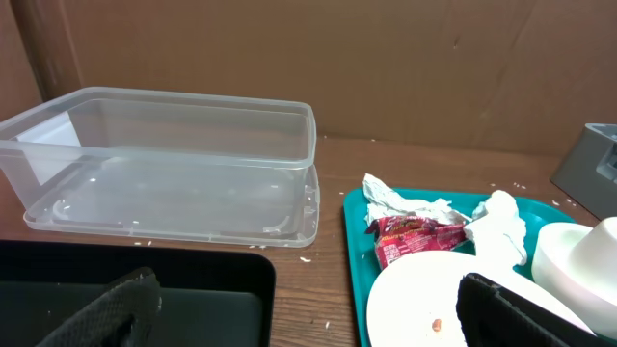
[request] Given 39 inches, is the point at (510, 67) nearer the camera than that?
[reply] Yes
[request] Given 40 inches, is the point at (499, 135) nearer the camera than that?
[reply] Yes
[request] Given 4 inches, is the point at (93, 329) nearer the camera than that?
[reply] Yes
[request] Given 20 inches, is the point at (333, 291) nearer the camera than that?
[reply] Yes
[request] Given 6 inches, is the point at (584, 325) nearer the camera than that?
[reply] No
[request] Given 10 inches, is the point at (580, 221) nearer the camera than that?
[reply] No
